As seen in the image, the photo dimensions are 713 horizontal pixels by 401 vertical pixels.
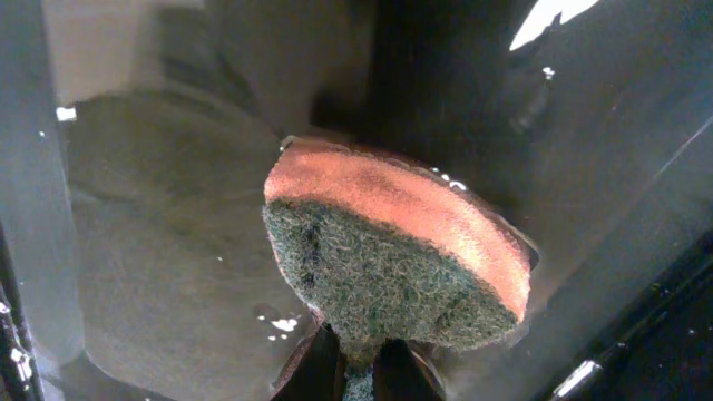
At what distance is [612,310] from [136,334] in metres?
0.147

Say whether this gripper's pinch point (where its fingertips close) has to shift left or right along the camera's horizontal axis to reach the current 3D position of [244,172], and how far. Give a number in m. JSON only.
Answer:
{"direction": "left", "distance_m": 0.026}

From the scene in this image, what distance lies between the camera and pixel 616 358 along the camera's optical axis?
0.315 ft

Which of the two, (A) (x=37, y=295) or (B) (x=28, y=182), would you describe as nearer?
(B) (x=28, y=182)

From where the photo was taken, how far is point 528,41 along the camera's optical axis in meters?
0.064

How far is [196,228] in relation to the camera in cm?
9.8

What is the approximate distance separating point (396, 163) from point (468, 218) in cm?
1.9

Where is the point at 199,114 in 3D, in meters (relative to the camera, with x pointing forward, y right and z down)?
(0.081, -0.035, -0.020)

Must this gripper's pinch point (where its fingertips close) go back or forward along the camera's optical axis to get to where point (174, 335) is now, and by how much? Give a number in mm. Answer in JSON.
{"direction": "forward", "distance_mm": 26}

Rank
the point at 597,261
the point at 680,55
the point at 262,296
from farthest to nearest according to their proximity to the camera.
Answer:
the point at 262,296
the point at 597,261
the point at 680,55

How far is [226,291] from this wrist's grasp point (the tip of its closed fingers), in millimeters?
41

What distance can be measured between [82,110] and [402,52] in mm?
76

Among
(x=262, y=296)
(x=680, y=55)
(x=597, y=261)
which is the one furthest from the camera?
(x=262, y=296)

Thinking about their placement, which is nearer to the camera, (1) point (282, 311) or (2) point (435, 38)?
(2) point (435, 38)

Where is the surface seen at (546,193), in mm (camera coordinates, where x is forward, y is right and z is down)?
(77, 40, -2)

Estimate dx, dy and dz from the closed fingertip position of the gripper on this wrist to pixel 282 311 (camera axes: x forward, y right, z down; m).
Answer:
(0.012, -0.022, -0.001)

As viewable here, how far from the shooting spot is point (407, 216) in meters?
0.069

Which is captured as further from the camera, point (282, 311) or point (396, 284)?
point (282, 311)

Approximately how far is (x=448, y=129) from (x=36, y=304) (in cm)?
15.1

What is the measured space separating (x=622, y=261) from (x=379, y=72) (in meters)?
0.069

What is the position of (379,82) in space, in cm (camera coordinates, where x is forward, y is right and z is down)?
(7.2, 0.4, -2.4)

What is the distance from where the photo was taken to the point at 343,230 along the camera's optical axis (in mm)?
70

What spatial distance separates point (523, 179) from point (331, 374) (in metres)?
0.055

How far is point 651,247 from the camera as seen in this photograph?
79 mm

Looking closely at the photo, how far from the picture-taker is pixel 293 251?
0.077 m

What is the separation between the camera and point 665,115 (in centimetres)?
6.6

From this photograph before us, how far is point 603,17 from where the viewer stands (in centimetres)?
6.1
